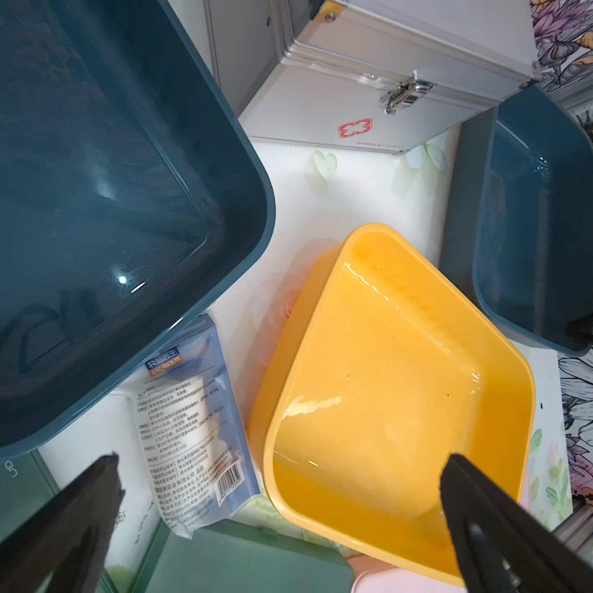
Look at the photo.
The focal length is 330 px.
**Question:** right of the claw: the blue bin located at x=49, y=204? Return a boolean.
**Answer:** False

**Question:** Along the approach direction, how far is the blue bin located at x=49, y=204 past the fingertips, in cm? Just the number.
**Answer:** 17.9

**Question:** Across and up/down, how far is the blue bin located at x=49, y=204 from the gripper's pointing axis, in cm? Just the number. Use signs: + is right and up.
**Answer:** -17.1, 2.9

